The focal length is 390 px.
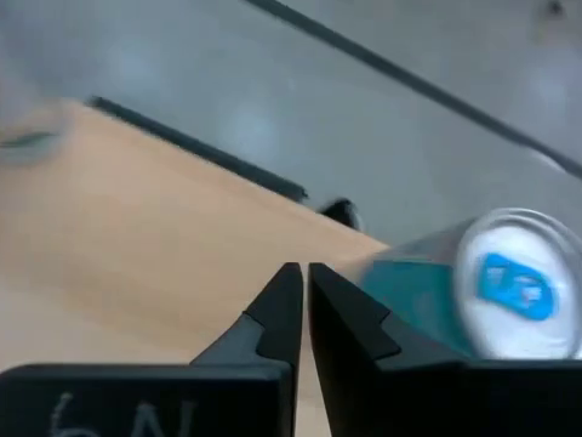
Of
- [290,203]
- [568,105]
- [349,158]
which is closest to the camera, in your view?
[290,203]

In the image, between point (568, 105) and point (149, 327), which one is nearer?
point (149, 327)

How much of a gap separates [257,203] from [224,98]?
1.171 metres

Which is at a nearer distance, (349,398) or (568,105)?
(349,398)

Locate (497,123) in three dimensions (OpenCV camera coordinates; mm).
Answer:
(868, -401, 1685)

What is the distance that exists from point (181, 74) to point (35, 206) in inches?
47.30

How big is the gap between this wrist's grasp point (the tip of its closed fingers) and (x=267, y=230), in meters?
0.135

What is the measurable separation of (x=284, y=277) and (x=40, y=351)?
16.8 centimetres

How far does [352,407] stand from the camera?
6.9 cm

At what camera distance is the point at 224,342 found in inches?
2.52

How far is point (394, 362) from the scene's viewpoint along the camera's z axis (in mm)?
58

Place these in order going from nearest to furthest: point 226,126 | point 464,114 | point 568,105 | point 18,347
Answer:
1. point 18,347
2. point 226,126
3. point 464,114
4. point 568,105

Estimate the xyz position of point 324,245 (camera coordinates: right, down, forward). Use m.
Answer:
(0.021, 0.017, 0.250)

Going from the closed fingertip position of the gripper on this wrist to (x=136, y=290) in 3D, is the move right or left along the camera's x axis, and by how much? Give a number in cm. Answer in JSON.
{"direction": "left", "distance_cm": 9.0}

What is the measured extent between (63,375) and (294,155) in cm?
134.8

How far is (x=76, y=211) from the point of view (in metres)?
0.213

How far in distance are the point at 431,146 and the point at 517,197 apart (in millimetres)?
409

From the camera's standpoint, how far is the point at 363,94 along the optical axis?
152.2cm

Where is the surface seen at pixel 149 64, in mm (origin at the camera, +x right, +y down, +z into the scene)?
(-457, -496, 1247)

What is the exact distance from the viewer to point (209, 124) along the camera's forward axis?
1.279m

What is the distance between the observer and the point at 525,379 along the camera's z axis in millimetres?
35

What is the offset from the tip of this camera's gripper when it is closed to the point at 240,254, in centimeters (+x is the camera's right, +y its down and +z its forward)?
(-3.6, 0.4, 12.4)

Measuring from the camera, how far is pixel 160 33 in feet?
4.202

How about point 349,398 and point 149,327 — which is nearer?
point 349,398

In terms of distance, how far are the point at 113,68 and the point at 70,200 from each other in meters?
1.107

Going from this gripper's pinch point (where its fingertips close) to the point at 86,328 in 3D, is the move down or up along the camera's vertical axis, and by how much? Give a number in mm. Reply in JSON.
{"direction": "down", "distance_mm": 40}

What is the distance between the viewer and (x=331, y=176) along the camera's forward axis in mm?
1382
